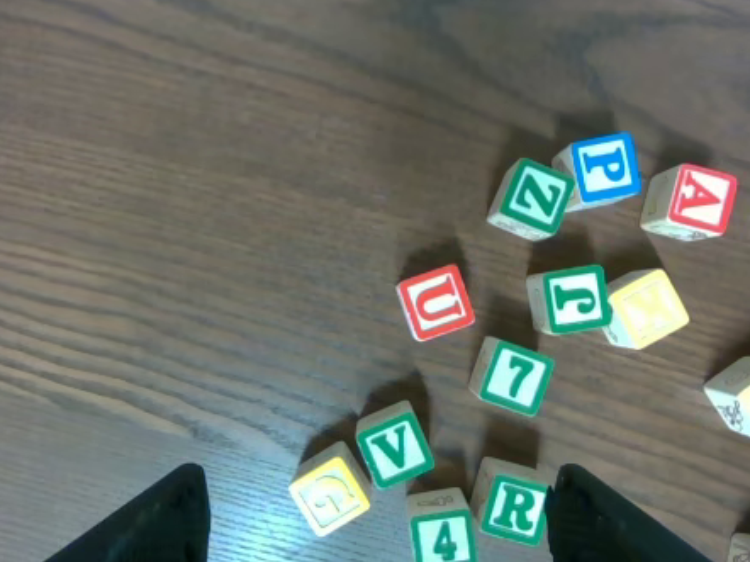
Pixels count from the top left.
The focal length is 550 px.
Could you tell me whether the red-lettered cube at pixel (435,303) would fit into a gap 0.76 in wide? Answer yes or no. no
